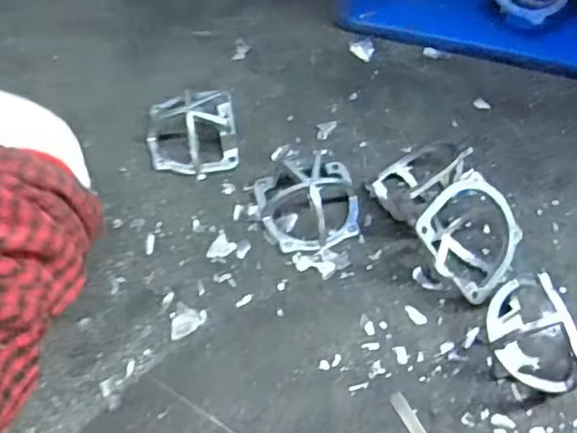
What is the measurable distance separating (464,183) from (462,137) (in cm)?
10.9

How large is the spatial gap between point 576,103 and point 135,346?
452 millimetres

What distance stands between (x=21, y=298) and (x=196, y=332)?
192mm

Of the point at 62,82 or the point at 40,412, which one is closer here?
the point at 40,412

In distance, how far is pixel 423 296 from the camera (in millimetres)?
474

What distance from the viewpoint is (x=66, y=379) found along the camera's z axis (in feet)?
1.47

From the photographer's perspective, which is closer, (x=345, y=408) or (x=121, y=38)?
(x=345, y=408)

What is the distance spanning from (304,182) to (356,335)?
126 mm

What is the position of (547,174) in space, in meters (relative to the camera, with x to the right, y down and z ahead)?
(0.234, -0.038, 0.529)

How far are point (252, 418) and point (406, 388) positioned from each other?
114mm

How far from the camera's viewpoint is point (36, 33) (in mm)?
586

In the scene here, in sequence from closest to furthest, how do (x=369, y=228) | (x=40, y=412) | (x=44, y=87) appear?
(x=40, y=412) < (x=369, y=228) < (x=44, y=87)

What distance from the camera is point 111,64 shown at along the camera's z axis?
0.57 meters

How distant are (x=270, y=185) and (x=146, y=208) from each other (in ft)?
0.35

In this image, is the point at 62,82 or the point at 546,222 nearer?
the point at 546,222

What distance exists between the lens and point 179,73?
0.56 metres

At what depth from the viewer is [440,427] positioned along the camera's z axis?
0.43 metres

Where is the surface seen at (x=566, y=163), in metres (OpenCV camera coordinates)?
(0.252, -0.048, 0.532)

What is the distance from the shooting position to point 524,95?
0.56 m

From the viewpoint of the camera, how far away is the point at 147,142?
0.54 meters

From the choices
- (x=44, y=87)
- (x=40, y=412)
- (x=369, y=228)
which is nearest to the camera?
(x=40, y=412)

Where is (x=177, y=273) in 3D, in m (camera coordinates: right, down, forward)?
(-0.089, 0.045, 0.487)

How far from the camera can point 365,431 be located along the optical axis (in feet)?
1.43
